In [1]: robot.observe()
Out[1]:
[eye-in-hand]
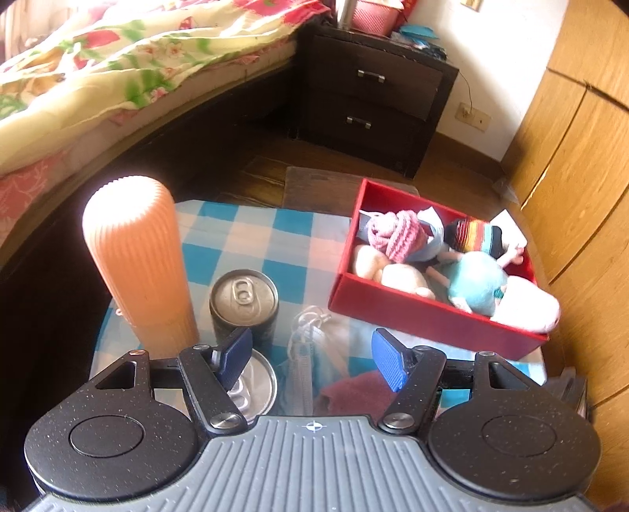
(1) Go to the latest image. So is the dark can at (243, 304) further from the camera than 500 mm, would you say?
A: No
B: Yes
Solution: A
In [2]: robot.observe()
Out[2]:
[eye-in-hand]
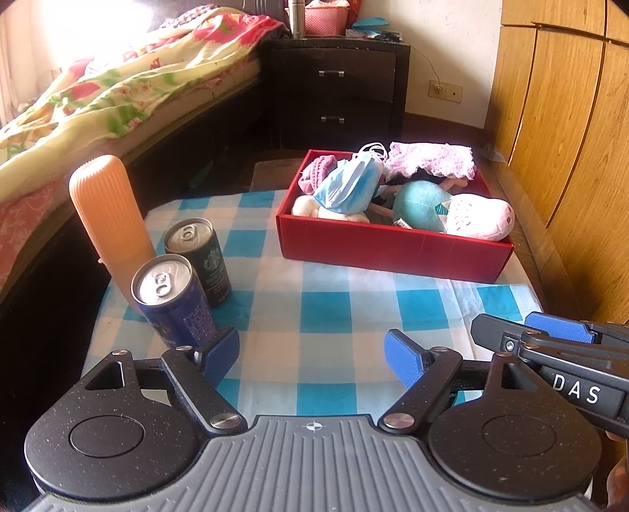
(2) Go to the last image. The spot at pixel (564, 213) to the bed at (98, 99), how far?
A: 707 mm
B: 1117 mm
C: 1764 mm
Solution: B
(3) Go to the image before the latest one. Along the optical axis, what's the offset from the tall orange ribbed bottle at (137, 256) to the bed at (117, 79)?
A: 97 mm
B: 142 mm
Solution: B
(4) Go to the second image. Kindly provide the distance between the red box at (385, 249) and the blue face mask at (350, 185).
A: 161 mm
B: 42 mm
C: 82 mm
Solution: C
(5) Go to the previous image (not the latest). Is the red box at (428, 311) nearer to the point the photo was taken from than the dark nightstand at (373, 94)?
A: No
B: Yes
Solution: B
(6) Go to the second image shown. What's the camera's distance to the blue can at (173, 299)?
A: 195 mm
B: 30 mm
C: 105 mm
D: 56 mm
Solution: A
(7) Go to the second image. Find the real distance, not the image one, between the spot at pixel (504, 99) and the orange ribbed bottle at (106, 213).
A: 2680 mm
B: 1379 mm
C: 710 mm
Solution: B
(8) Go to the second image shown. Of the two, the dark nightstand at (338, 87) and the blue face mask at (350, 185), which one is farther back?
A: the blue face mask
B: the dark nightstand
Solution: B
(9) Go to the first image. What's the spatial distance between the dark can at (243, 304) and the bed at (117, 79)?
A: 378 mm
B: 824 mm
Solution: A
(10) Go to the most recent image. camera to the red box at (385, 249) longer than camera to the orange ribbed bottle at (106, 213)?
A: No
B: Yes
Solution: B
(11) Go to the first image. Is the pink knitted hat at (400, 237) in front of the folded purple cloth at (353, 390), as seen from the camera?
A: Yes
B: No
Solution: B
